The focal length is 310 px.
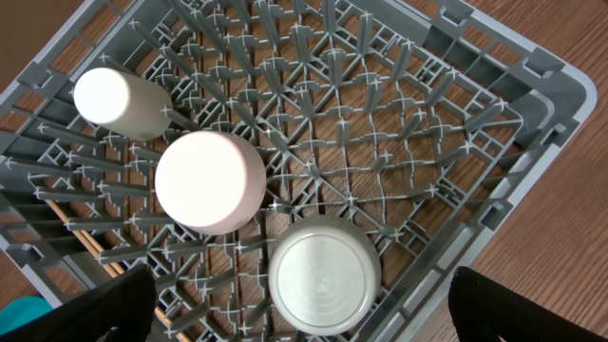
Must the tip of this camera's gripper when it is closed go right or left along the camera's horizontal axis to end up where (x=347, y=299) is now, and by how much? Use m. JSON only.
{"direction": "right", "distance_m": 0.041}

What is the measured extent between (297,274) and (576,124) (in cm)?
28.0

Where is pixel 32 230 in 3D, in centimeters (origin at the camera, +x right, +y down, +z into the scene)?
(-31.2, 7.1, 35.5)

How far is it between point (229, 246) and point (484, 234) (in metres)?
0.268

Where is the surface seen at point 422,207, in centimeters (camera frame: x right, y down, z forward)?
(14.2, 4.5, 36.1)

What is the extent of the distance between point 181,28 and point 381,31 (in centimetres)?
27.0

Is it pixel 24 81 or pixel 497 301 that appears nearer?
pixel 497 301

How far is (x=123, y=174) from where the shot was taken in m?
0.412

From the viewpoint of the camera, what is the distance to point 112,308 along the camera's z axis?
0.074 meters

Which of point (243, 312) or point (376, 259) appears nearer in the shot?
point (376, 259)

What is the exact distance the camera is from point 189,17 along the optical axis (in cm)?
40.2

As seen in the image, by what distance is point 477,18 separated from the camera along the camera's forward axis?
0.290 meters

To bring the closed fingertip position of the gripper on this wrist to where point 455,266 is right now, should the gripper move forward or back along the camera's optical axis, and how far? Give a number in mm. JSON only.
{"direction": "forward", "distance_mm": 171}

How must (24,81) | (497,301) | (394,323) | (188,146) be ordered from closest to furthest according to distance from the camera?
(497,301)
(394,323)
(188,146)
(24,81)

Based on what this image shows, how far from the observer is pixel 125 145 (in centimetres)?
41.2

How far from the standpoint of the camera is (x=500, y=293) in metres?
0.073

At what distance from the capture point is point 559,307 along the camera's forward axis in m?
0.333

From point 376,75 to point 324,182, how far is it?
147 millimetres

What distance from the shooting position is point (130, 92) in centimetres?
31.0

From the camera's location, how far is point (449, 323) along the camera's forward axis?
0.345 metres

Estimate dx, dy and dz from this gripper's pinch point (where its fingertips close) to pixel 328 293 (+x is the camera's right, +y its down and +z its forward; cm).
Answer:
(2.4, 7.5, 18.0)

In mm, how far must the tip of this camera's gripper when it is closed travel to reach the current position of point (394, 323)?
238

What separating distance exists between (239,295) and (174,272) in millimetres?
87

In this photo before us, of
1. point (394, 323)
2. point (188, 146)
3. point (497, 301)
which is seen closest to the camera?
point (497, 301)

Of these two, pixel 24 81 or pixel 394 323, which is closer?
pixel 394 323

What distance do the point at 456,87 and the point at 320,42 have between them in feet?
0.583

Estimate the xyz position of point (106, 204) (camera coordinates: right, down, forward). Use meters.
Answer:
(-0.263, 0.047, 0.414)
